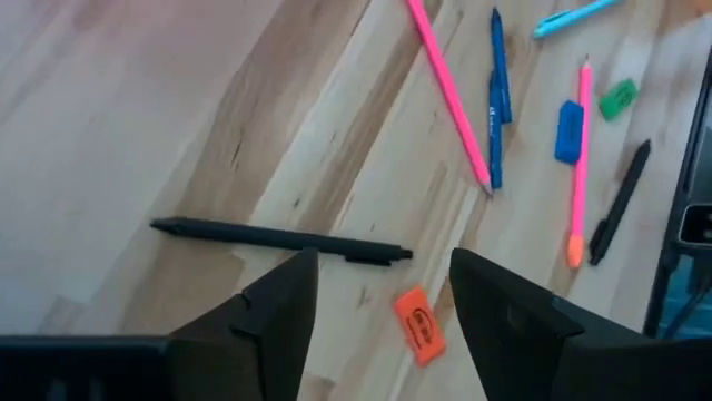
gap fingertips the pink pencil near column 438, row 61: 186 millimetres.
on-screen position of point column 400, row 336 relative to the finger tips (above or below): Below.
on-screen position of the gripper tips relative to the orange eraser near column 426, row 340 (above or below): Above.
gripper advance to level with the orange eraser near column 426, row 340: 90 millimetres.
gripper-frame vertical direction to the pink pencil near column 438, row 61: Up.
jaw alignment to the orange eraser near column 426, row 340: 33 millimetres to the right and 105 millimetres down.
